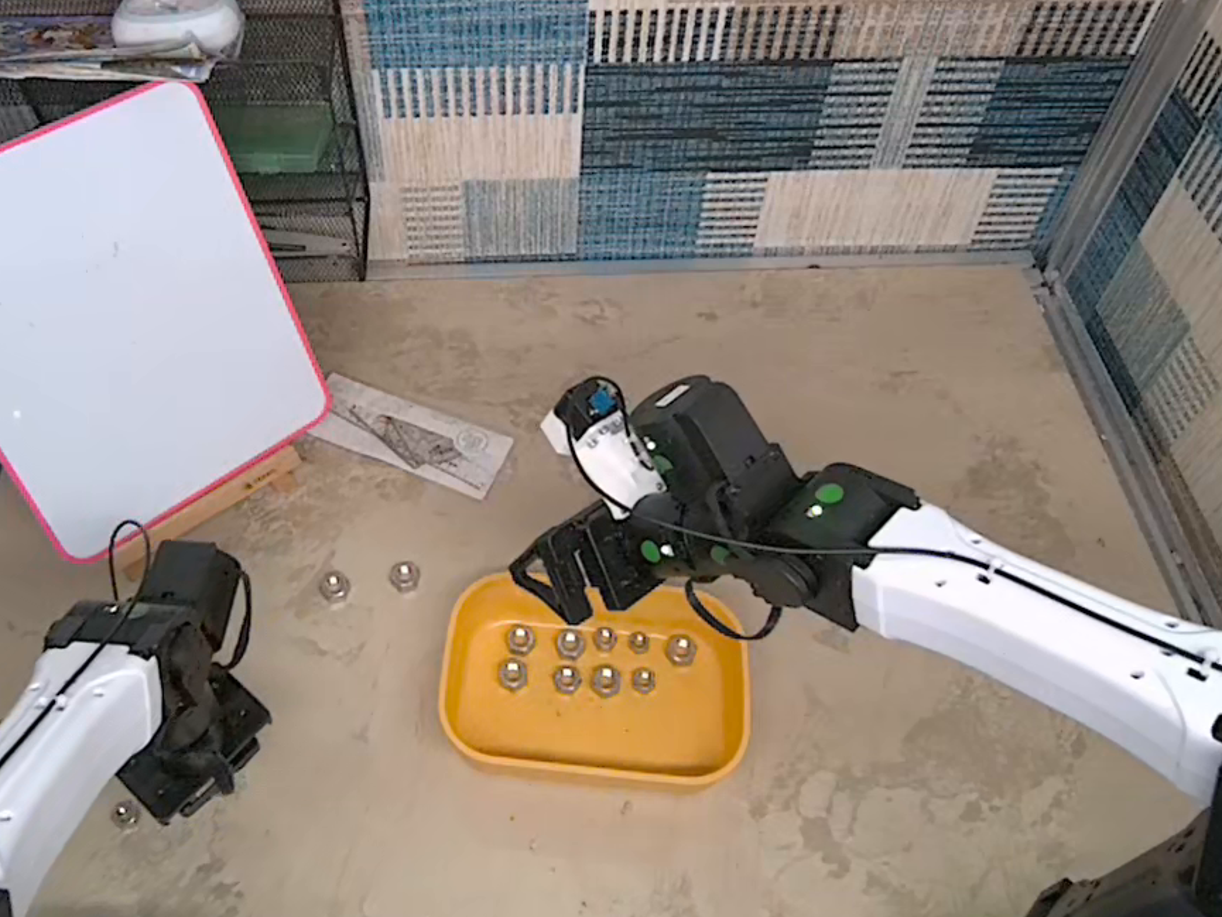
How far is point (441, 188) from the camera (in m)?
1.19
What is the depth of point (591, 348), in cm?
116.7
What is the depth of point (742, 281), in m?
1.23
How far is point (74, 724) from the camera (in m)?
0.54
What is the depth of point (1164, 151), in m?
1.07
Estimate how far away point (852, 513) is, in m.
0.59
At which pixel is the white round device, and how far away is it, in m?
(195, 19), 0.902 m
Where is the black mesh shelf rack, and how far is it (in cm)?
(44, 51), 92.7 cm
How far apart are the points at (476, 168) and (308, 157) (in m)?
0.25
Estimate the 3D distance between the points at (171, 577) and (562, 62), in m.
0.63
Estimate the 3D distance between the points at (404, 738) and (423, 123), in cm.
60.9
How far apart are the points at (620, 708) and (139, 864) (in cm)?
40.1
